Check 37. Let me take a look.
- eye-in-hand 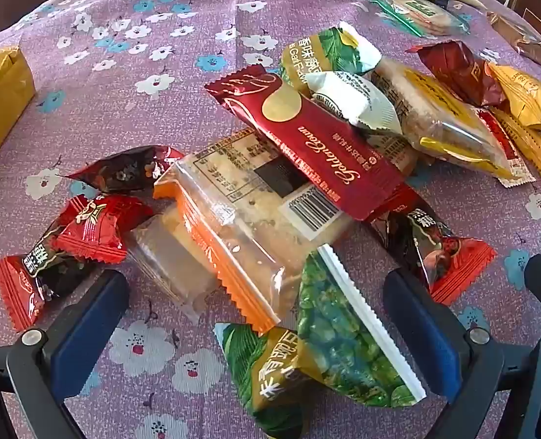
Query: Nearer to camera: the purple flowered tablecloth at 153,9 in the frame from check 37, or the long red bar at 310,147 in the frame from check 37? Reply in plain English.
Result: That would be the long red bar.
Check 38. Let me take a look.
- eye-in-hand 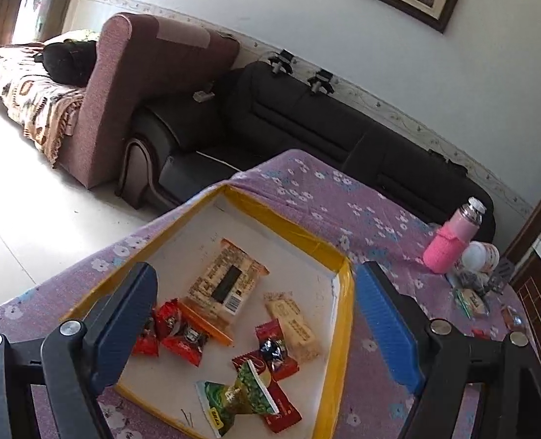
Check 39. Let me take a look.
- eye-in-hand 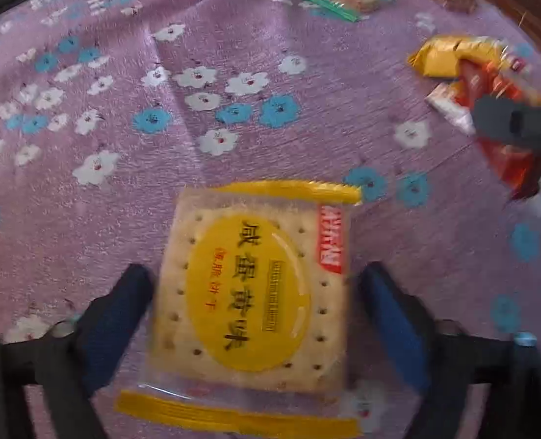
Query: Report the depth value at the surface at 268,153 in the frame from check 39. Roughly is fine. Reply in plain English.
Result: It's about 149 mm away.
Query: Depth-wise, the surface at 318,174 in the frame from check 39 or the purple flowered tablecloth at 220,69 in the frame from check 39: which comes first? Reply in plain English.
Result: It's the surface at 318,174 in the frame from check 39.
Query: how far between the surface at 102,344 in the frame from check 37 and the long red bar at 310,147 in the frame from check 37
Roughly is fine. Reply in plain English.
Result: About 99 mm, straight-line.
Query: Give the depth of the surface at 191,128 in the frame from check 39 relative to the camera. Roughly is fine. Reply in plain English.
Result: Maybe 154 mm.
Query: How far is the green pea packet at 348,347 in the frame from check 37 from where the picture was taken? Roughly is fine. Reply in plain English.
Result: Maybe 66 mm.
